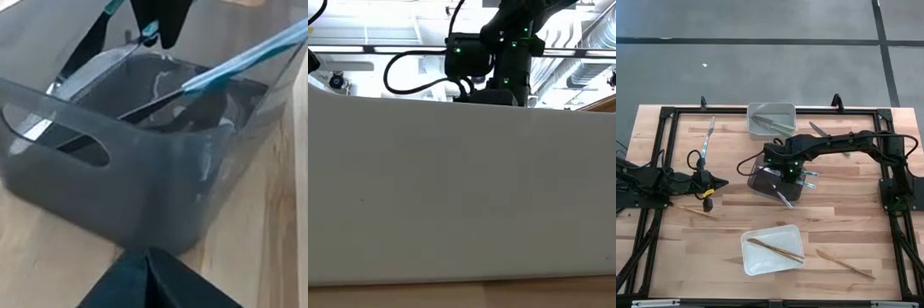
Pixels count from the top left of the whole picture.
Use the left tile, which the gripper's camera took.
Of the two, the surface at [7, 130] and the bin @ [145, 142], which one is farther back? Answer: The surface at [7, 130].
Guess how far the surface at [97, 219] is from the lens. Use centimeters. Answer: 22.5 centimeters.
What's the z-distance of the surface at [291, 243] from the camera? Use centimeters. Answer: 23.8 centimeters.
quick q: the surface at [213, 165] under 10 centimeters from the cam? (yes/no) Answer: No.
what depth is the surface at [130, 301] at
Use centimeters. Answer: 7.4 centimeters.
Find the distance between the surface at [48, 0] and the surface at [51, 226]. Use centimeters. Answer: 12.9 centimeters.
